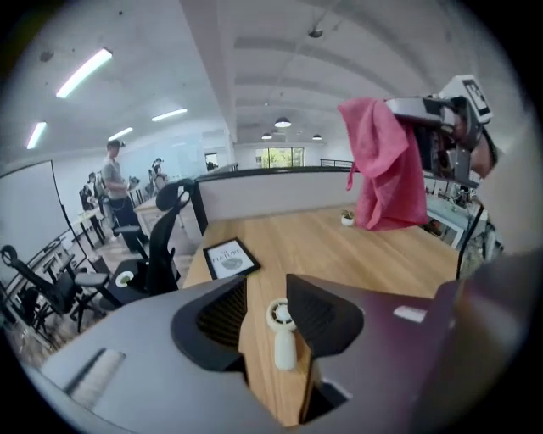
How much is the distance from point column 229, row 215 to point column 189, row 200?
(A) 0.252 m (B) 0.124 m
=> (A) 0.252 m
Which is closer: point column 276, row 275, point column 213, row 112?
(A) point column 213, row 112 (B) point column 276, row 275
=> (B) point column 276, row 275
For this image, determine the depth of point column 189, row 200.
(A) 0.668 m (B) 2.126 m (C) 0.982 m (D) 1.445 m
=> (A) 0.668 m
